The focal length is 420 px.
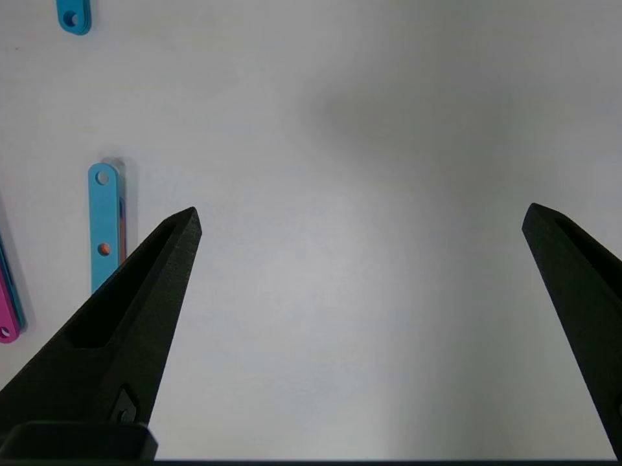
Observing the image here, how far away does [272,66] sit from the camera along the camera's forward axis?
0.277 m

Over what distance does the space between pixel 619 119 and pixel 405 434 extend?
0.258 m

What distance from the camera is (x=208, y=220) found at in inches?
11.77

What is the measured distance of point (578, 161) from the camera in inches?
10.35

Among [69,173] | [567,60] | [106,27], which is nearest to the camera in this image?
[567,60]

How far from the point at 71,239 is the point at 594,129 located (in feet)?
1.200

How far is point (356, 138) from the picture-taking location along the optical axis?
0.912 ft

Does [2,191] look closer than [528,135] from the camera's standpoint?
No

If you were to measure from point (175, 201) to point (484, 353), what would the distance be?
24.1 cm

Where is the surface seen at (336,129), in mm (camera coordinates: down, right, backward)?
(-68, 17, -278)

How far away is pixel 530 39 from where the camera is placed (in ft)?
0.838

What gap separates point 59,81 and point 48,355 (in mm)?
282

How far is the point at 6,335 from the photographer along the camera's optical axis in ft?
1.091

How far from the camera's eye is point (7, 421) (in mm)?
66

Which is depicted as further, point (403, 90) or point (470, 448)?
point (470, 448)

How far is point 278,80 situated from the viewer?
278 mm

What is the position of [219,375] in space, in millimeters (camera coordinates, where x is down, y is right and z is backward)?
(106, -68, -317)

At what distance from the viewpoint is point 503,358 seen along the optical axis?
0.946 feet

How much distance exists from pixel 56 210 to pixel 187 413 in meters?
0.180

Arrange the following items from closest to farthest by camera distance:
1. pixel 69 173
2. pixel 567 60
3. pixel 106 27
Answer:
pixel 567 60, pixel 106 27, pixel 69 173

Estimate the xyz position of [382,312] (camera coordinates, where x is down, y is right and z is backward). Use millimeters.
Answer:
(56, 50, -294)

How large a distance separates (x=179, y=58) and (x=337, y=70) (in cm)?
10.5
